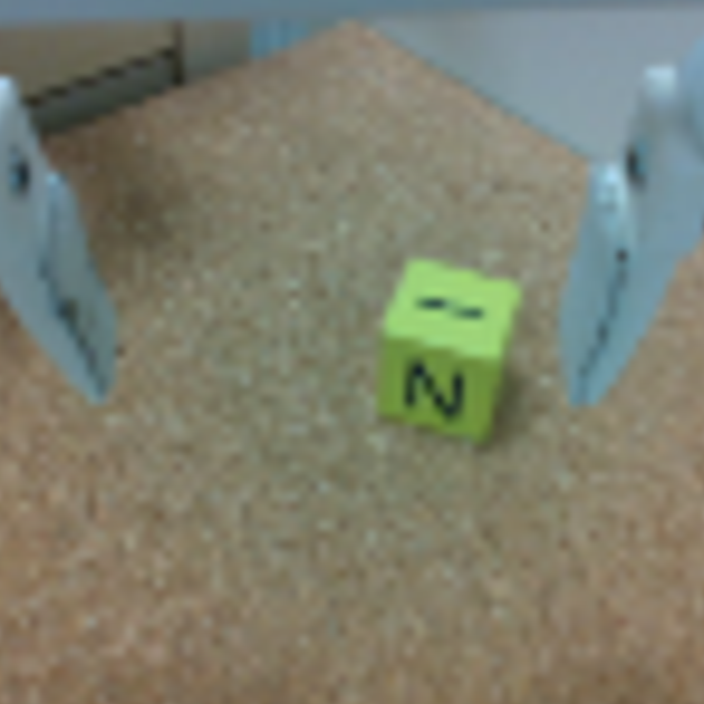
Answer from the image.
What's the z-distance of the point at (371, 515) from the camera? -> In this image, the depth of the point at (371, 515) is roughly 27.7 cm.
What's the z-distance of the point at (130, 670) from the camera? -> In this image, the depth of the point at (130, 670) is roughly 24.2 cm.
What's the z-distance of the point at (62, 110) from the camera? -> In this image, the depth of the point at (62, 110) is roughly 40.1 cm.
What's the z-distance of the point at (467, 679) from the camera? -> In this image, the depth of the point at (467, 679) is roughly 24.3 cm.
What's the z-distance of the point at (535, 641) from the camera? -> In this image, the depth of the point at (535, 641) is roughly 25.1 cm.
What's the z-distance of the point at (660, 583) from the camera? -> In this image, the depth of the point at (660, 583) is roughly 26.5 cm.
